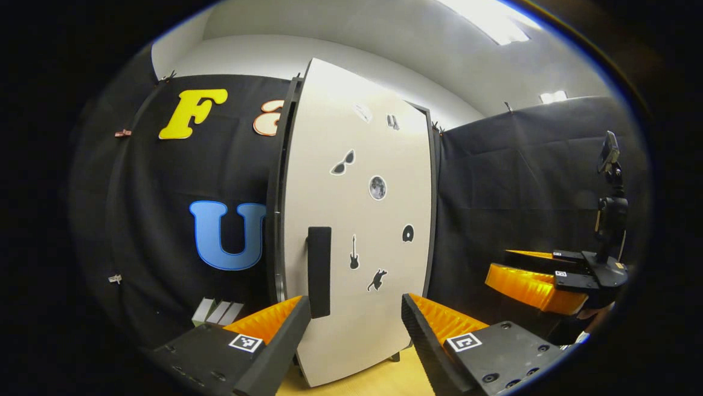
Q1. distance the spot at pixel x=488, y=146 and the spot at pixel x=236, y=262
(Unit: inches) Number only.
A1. 58.3

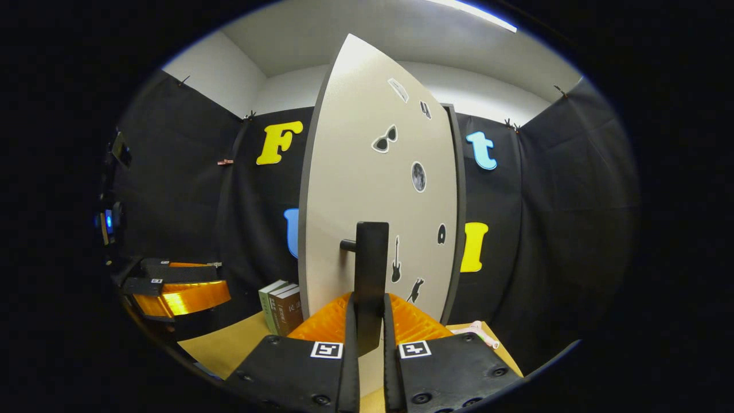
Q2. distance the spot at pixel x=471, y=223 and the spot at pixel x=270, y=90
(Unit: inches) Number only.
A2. 65.8

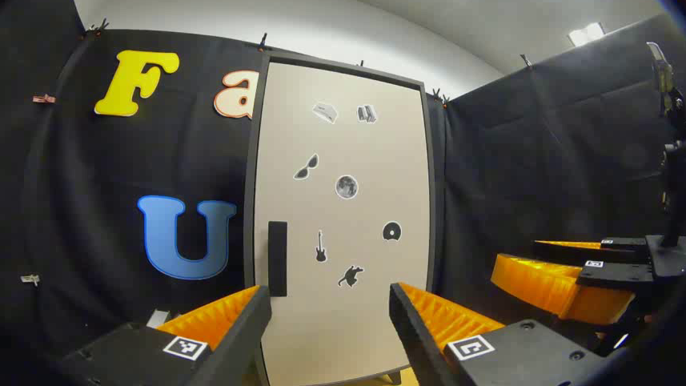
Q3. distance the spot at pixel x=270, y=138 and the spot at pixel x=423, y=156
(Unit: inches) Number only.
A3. 12.3

